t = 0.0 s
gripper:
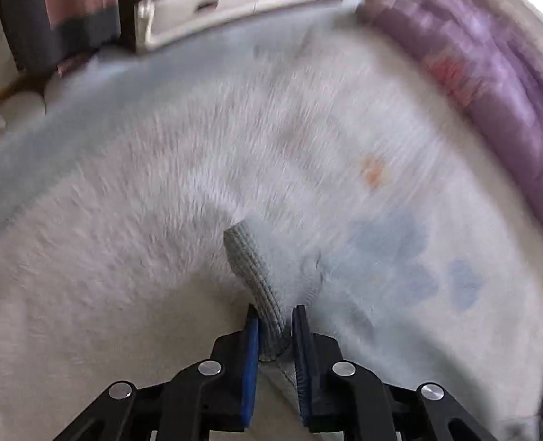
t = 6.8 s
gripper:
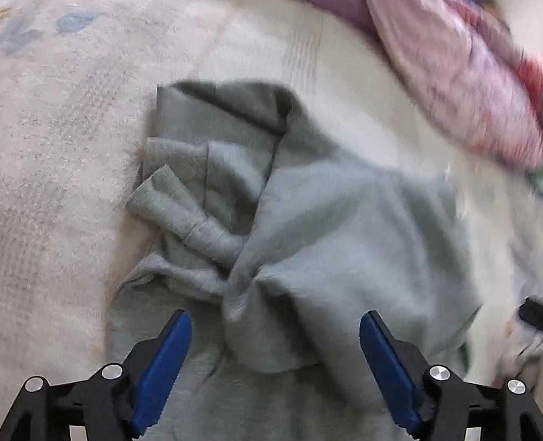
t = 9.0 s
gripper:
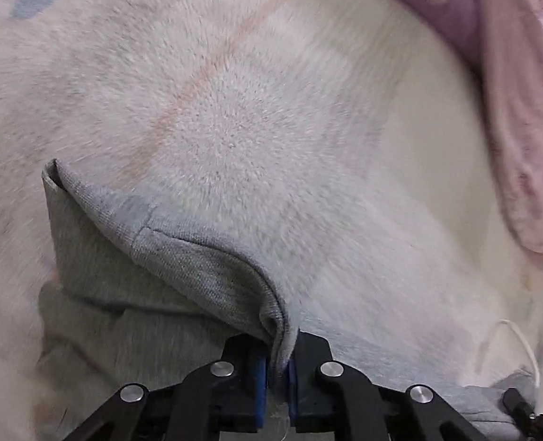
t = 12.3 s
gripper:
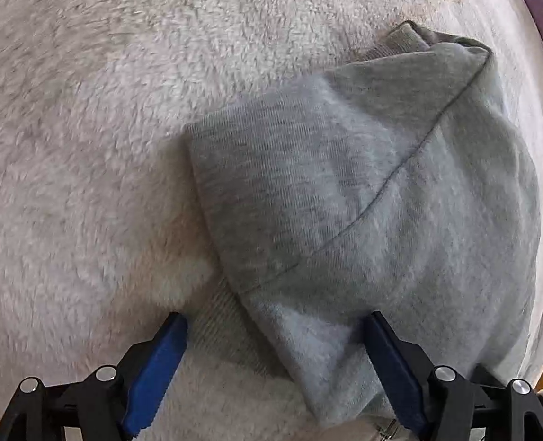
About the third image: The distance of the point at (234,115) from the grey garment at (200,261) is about 14 cm.
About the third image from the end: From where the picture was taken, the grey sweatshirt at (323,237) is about 23 cm away.
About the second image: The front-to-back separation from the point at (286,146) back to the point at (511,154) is 28 cm.
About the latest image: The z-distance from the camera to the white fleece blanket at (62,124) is 9 cm.
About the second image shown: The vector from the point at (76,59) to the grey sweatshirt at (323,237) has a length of 33 cm.
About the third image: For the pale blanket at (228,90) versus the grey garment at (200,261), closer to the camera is the grey garment.
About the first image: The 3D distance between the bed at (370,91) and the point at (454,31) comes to 29 cm.
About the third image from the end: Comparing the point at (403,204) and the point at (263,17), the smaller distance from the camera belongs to the point at (403,204).
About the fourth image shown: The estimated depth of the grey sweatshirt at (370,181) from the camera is 12 cm.
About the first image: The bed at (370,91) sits 33 cm from the camera.
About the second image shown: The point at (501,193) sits 56 cm from the camera.
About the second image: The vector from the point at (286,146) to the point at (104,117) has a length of 18 cm.
